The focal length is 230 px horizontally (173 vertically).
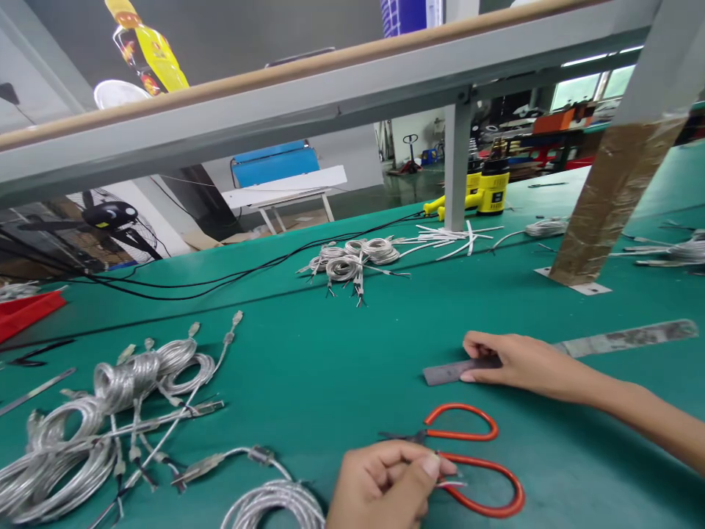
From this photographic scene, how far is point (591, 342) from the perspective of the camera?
0.329 m

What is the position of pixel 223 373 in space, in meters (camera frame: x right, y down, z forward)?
(-0.214, 0.239, 0.361)

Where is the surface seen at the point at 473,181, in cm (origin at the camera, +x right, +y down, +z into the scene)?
(41.5, -38.5, 84.6)

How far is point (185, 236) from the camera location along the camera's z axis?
2.719 m

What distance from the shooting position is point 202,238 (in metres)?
2.851

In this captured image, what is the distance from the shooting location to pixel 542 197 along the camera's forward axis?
0.917 m

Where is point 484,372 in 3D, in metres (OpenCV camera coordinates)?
(0.151, 0.167, 0.286)

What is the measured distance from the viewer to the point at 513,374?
10.40 inches

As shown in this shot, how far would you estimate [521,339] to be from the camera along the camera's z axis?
11.25 inches

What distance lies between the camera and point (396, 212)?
40.45 inches

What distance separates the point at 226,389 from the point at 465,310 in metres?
0.424

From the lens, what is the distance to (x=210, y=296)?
0.610 m

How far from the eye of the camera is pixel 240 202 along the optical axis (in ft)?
7.753
